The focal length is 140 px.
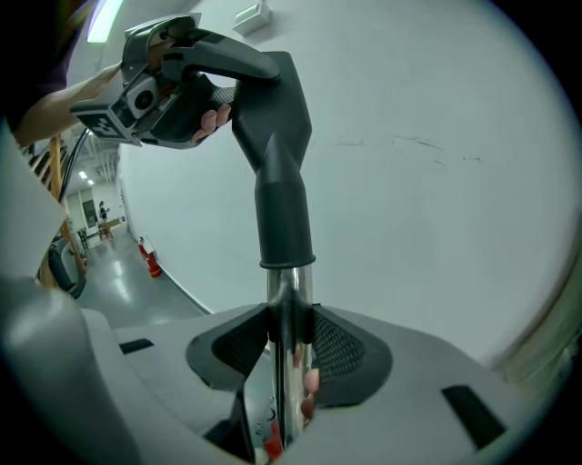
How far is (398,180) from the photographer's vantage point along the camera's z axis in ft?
0.598

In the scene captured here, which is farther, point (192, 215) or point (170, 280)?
point (170, 280)

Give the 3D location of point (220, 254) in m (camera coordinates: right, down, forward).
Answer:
(-0.238, 0.075, 0.429)

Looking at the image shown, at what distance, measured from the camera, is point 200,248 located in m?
0.481

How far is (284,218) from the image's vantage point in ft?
0.304

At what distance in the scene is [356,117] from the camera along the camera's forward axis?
0.175 metres

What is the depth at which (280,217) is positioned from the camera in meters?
0.093

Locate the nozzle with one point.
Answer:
[277,137]

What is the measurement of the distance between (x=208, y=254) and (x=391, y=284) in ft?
1.847

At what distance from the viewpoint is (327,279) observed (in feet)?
0.967

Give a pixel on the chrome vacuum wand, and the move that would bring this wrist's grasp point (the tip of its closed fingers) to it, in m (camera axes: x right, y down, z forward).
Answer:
(289, 319), offset (0.006, 0.011, -0.015)

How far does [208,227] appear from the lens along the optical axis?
1.362ft

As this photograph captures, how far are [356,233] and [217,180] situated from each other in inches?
14.52

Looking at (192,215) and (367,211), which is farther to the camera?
(192,215)

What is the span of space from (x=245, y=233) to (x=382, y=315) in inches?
15.76

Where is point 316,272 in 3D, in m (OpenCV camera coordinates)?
(0.058, 0.092, 0.302)

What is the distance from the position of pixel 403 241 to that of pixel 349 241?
100mm

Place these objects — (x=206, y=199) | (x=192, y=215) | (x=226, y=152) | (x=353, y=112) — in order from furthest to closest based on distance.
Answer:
(x=192, y=215) → (x=206, y=199) → (x=226, y=152) → (x=353, y=112)

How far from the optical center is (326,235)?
26.9 cm
